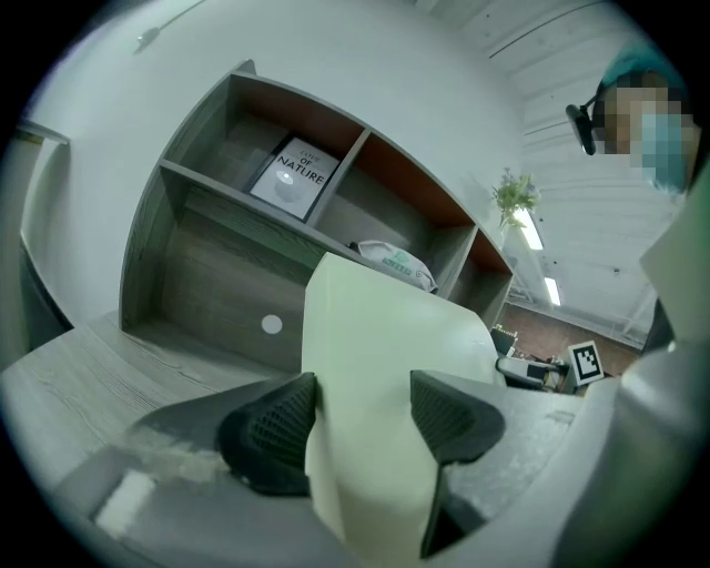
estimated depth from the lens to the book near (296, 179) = 29.9 cm
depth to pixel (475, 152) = 44.5 cm
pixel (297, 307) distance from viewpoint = 38.1 cm
